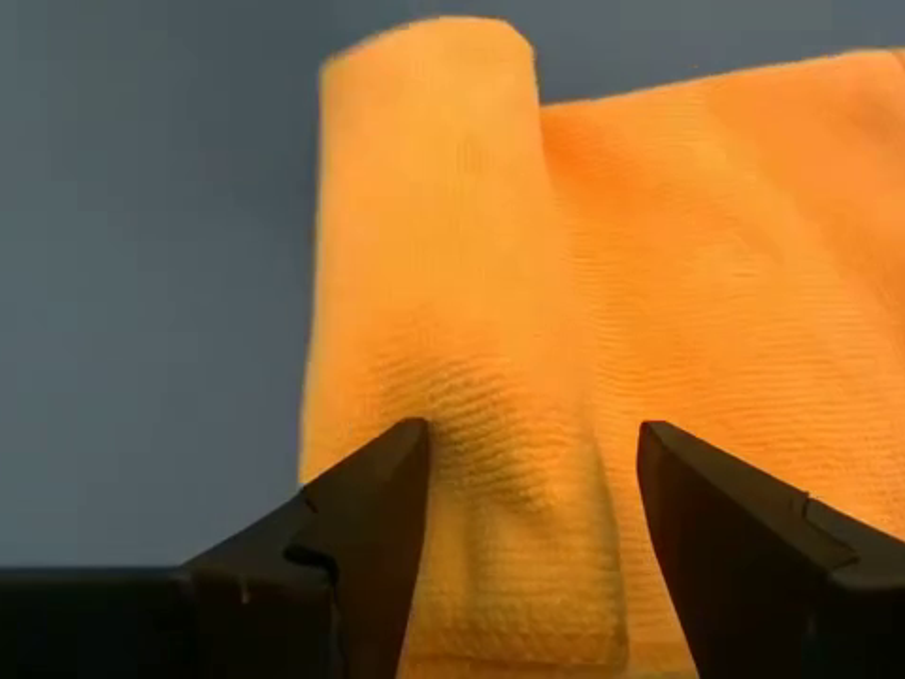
Looking at the wrist feed, should the fingers be moved up or down to point at the roll at (430, 283)? Use a full sentence.
In my own camera frame, to point at the roll at (430, 283) I have to go up.
hmm, the roll at (430, 283)... left of my hand or right? Use a full sentence.
With the gripper as reference, the roll at (430, 283) sits to the left.
